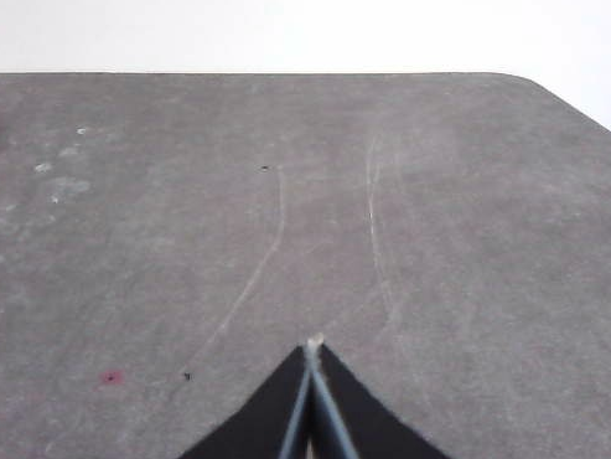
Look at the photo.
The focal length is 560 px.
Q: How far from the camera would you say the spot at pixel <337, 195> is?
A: About 45.9cm from the camera.
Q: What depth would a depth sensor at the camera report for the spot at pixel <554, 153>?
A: 55.2cm.
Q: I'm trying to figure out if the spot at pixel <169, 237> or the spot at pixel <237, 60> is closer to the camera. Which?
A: the spot at pixel <169, 237>
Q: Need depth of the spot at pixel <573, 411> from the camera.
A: Its depth is about 27.5cm.
